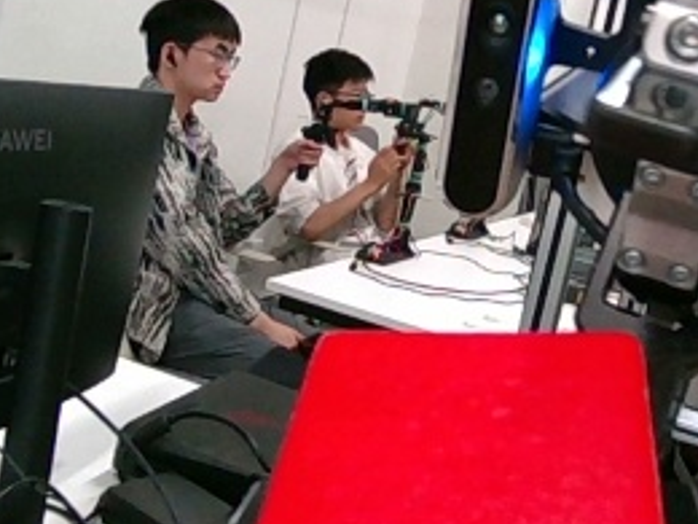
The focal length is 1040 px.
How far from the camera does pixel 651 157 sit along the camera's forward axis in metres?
0.264

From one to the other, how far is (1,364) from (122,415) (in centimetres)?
40.8

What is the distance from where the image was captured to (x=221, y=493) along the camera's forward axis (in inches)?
45.63

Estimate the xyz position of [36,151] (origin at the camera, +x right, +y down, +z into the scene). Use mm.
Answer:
(-271, -100, 974)

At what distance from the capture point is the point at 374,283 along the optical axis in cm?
241.1

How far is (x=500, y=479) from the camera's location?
0.132m

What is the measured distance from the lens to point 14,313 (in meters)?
1.005

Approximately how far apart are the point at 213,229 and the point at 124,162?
1.676 meters

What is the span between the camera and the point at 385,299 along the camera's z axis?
229.4cm

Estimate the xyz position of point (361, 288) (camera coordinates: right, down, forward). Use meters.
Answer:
(0.033, 0.055, 2.334)

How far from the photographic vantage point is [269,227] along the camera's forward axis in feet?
9.746

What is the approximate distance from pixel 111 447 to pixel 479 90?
1.097m

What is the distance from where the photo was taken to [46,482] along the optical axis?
94.7 centimetres

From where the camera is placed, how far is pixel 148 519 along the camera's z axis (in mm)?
1098

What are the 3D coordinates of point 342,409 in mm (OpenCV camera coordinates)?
(0, 19, 143)
